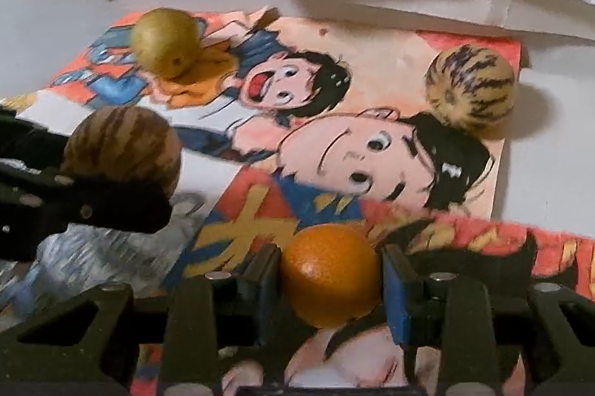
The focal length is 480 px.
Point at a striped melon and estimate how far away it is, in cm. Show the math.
Location: (469, 83)
Edge pixels: (456, 126), (484, 47)
Size in pixels = √((484 − 456)² + (126 − 47)²) = 84 px
Physical size ≈ 4.8 cm
Depth = focal length × physical size / size in pixels = 480 × 4.8 / 84 = 27.4 cm
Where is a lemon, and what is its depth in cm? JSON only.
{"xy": [165, 36], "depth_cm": 33.2}
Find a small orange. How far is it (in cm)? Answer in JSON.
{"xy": [330, 274], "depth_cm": 13.0}
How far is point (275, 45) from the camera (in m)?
0.374
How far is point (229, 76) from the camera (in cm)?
35.2
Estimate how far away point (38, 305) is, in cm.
20.4
